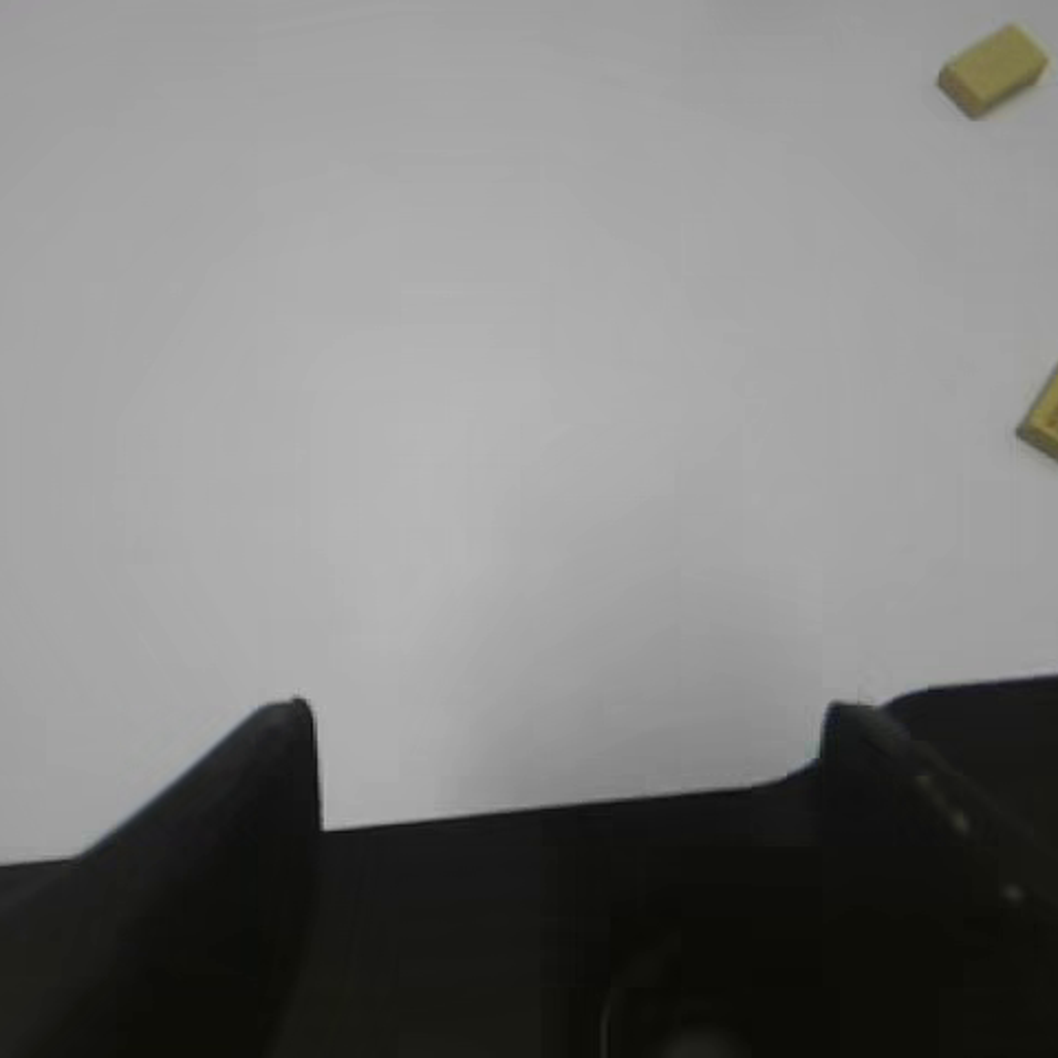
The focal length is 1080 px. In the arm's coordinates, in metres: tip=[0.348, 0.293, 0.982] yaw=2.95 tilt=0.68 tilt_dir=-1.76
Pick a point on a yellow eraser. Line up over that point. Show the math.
Yellow eraser: pixel (1003, 65)
Going straight down, the gripper lands at: (546, 813)
Error right in the picture ~ 0.157 m
Error up in the picture ~ 0.255 m
Picture right, in the arm's axes = (cos(yaw), sin(yaw)) = (cos(2.95), sin(2.95)) = (-0.982, 0.190)
Picture up, in the arm's axes = (-sin(yaw), cos(yaw)) = (-0.190, -0.982)
Move = error right * picture right + error up * picture up = 0.157 * (-0.982, 0.190) + 0.255 * (-0.190, -0.982) = (-0.203, -0.221) m
Target = tip + move = (0.348, 0.293) + (-0.203, -0.221) = (0.145, 0.072) m
Length of the move = sqrt((-0.203)**2 + (-0.221)**2) = 0.300 m
Already lined up (within 0.02 m)? 0.300 >= 0.02, so no
